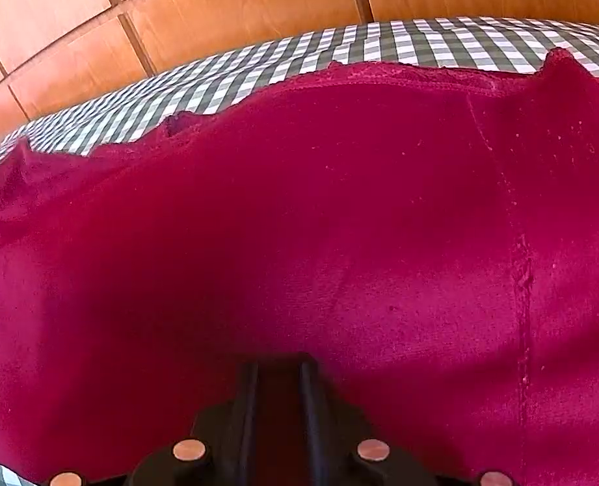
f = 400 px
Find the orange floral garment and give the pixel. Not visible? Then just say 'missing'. missing
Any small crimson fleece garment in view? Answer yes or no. Yes
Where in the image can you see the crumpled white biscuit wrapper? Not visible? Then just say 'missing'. missing
